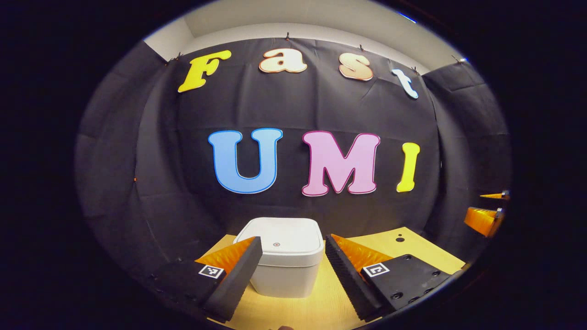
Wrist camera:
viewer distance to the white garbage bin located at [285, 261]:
0.245 meters
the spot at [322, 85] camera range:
0.565 meters
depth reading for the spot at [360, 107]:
0.575 meters
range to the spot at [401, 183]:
0.632 meters
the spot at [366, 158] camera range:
0.602 meters
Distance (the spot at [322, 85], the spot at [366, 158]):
0.429 meters
